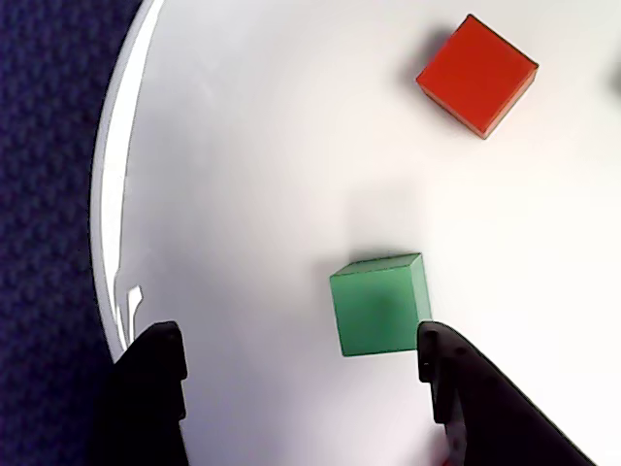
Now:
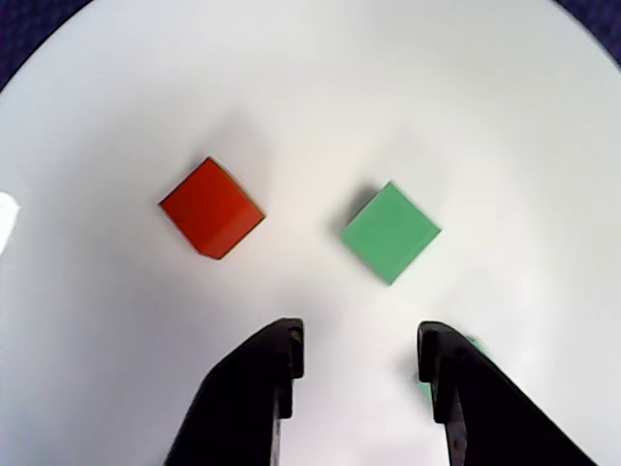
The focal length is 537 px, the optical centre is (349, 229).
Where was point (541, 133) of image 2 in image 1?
out of view
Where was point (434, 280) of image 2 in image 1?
out of view
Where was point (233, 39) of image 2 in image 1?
out of view
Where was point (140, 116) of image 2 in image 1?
out of view
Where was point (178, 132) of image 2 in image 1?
out of view
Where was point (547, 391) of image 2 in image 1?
out of view
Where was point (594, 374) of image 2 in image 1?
out of view
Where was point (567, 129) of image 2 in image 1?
out of view
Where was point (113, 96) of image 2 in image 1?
out of view
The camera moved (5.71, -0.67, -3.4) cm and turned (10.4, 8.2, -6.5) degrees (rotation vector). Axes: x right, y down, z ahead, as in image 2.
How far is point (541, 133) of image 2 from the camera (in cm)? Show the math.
Match in image 1: out of view, so can't triangulate
Estimated depth: about 17.3 cm
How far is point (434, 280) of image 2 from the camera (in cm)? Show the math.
Match in image 1: out of view, so can't triangulate
Estimated depth: about 16.8 cm
